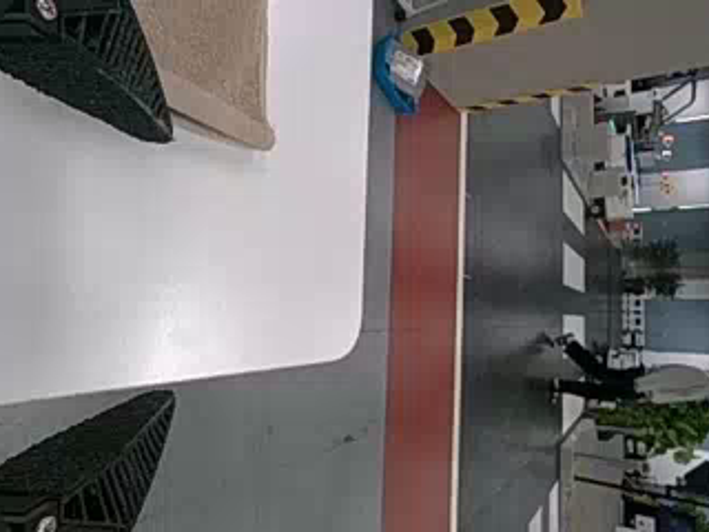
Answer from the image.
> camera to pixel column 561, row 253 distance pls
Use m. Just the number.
5.99
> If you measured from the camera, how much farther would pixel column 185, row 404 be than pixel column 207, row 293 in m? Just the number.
0.92
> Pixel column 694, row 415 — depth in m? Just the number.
7.61
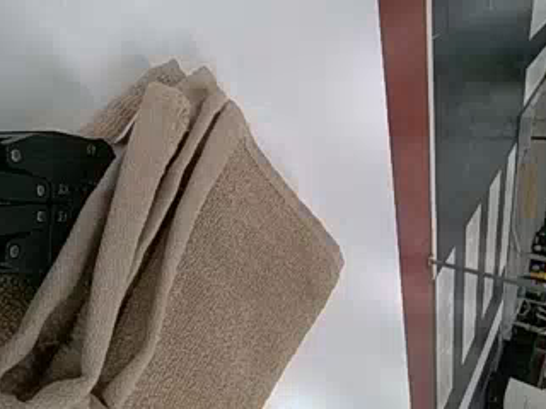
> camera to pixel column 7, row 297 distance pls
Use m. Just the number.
0.15
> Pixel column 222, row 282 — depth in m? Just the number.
0.23
